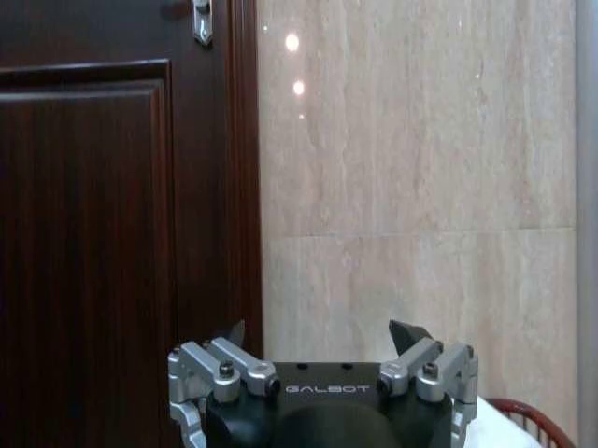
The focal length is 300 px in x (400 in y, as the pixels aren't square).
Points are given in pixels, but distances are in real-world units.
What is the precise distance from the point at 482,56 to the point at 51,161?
2.605 ft

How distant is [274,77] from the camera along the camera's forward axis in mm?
484

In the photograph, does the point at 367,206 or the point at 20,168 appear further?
the point at 20,168

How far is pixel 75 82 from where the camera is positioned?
0.587 meters

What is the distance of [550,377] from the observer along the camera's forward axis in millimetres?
474

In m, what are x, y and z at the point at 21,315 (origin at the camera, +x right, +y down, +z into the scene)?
(-0.562, 0.133, 0.596)

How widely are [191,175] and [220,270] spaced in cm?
14.8

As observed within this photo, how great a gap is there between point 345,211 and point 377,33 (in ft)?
0.717

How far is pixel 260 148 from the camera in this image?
0.484m

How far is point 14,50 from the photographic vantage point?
1.928 ft

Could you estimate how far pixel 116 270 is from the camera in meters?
0.593

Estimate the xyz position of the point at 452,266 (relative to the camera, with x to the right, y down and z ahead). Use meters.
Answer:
(0.235, 0.046, 0.479)

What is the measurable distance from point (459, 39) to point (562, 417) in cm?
47.4

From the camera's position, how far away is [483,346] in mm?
477

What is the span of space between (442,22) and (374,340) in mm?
393

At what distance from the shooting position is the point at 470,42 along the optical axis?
47.9 cm

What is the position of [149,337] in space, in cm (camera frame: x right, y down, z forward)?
(-30.7, 16.3, 59.4)

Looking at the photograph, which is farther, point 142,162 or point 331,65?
point 142,162

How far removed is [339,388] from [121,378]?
62.9cm

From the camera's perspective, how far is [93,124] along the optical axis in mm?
588
